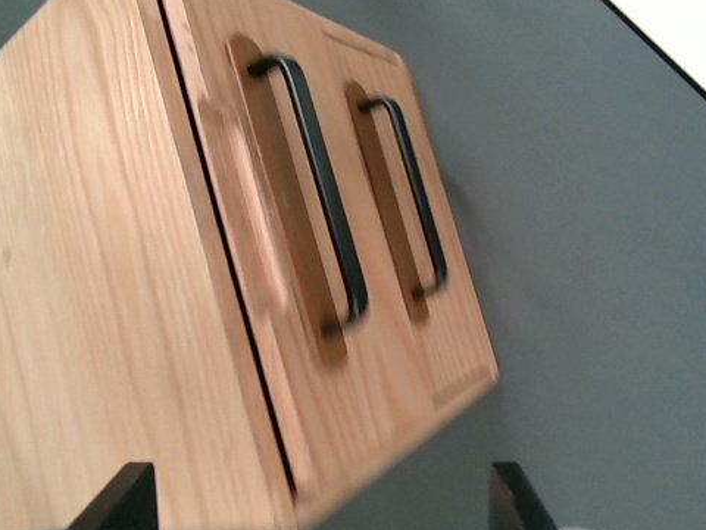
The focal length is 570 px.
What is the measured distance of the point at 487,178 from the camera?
21.36 inches

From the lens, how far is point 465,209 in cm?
55.7

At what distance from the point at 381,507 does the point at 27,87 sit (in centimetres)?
53.5

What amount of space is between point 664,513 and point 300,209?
417 millimetres

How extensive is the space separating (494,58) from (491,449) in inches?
14.92

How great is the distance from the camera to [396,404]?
375mm

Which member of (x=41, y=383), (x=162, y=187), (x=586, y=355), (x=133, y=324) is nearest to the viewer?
(x=162, y=187)

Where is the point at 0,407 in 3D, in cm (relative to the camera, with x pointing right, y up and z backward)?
(-26.2, -10.6, -41.6)

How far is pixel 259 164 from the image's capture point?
32.0cm

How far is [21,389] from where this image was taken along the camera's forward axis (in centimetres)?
39.8

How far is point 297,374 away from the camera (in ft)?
0.98

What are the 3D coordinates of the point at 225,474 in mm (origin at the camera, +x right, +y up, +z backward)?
(-67, -110, -295)

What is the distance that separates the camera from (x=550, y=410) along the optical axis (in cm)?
52.9

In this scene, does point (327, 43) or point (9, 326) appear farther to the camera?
point (327, 43)

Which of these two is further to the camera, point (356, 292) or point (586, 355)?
point (586, 355)

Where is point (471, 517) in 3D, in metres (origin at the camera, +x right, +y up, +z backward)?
(0.123, -0.262, -0.581)

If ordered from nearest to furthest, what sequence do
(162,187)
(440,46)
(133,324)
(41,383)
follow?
(162,187) → (133,324) → (41,383) → (440,46)

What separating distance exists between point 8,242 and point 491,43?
437 mm

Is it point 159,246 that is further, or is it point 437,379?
point 437,379

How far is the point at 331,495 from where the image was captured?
29.9 cm

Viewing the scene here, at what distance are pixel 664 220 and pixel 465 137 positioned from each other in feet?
0.63

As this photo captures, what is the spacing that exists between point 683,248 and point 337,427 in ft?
1.09

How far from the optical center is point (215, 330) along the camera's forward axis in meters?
0.29
